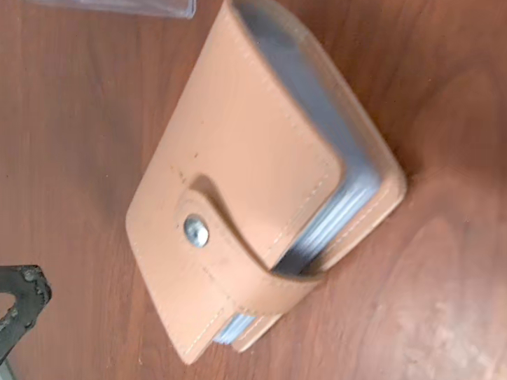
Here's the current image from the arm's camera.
Prompt: How far should the jaws open to grab the card holder in millimetres? No need to be exact.
Response: 68 mm

